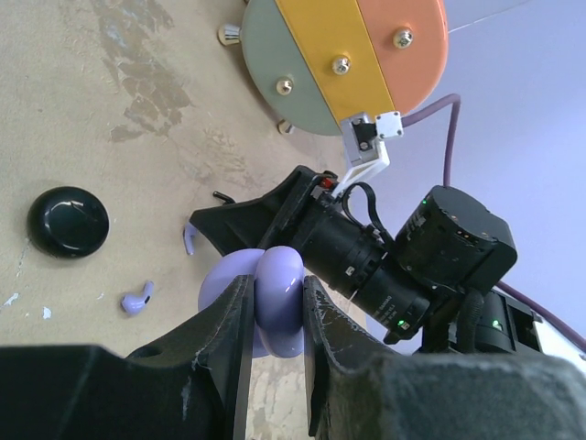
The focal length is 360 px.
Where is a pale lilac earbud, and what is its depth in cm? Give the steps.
Location: (133, 302)
Edges: (124, 308), (152, 291)
Size in pixels = √((152 - 124)² + (308 - 291)²) = 33 px
Real size ≈ 2.5 cm
Depth = focal length × real size / size in pixels = 360 × 2.5 / 33 = 27.3 cm
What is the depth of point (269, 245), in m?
0.281
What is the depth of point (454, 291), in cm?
25.4
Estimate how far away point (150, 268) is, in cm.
30.2
